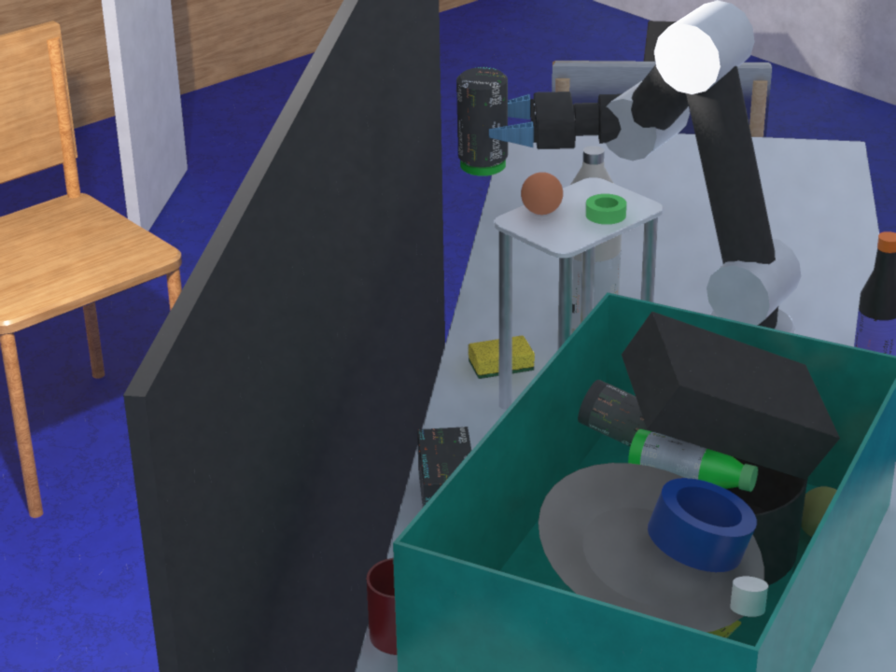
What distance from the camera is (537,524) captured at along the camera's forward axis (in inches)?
87.73

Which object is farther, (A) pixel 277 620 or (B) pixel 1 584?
(B) pixel 1 584

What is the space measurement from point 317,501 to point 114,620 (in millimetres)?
1061

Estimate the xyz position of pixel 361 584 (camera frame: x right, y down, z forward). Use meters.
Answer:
(-0.136, 0.392, 2.751)

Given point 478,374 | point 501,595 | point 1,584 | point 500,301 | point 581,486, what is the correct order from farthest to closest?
point 1,584
point 478,374
point 500,301
point 581,486
point 501,595

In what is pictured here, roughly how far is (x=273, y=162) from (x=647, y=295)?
2.115ft

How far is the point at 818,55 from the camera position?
17.955 feet

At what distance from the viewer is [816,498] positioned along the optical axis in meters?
2.161

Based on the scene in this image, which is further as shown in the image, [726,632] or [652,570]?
[726,632]

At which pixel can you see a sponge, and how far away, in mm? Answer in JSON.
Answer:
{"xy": [489, 357], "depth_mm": 2532}

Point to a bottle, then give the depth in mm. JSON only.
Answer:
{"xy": [691, 461], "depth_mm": 2044}

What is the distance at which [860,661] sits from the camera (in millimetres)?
1999

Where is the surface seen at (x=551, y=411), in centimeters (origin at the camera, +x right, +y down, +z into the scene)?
(12.9, 9.4, 219.0)

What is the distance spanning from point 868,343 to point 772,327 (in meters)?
0.161

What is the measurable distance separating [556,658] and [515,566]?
347 millimetres

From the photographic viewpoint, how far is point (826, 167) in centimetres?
313.9

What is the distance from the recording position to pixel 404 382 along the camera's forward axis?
3074 millimetres

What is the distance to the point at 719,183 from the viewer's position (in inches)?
97.52

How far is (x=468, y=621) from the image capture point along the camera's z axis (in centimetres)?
184.6
